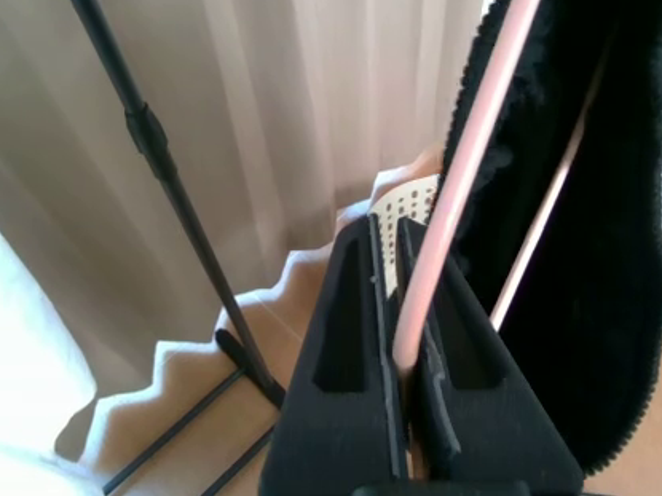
the spot at (141, 321) to the spot at (104, 389) dist (centimetres)	20
measured distance the spot at (152, 455) to the spot at (176, 335) (centimetres)	29
estimated 3D distance, the spot at (174, 353) to the spot at (182, 332) (centimetres)	9
